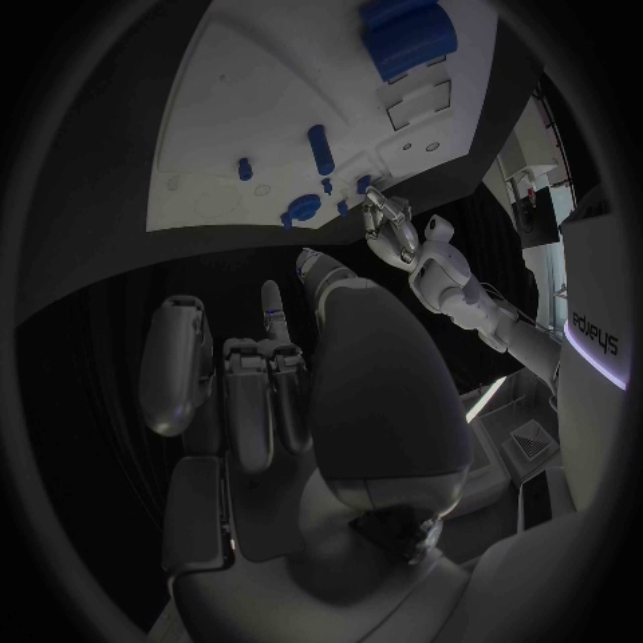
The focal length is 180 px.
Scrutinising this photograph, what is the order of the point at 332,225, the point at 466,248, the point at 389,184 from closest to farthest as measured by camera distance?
the point at 389,184
the point at 332,225
the point at 466,248

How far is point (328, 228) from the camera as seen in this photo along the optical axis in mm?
512

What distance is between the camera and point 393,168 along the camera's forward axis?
9.85 inches

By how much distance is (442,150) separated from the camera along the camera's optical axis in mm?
208

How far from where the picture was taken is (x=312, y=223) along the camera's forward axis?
0.418 m

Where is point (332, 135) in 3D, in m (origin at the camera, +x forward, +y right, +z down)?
(0.146, 0.017, -0.149)

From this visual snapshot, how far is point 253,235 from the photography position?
35.5 centimetres

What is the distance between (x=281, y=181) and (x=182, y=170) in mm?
133

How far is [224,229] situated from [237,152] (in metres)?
0.180

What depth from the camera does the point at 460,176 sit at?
325 mm

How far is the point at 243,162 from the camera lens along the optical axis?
134mm

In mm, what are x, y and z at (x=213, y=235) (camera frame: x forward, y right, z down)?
(276, -182, -121)

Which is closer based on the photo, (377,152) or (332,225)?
(377,152)

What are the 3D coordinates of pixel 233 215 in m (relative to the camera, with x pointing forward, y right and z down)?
(0.240, -0.125, -0.128)

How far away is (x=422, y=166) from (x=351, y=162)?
0.168 m

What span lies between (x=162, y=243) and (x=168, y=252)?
0.116 feet

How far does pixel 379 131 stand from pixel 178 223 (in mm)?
272

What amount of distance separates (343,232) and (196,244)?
0.480 m

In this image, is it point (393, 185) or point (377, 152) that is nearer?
point (377, 152)

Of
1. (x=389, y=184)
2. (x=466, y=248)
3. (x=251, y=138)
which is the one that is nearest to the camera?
(x=251, y=138)

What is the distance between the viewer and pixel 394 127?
0.139m

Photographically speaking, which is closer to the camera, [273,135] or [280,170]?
[273,135]

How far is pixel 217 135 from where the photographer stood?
0.097 m
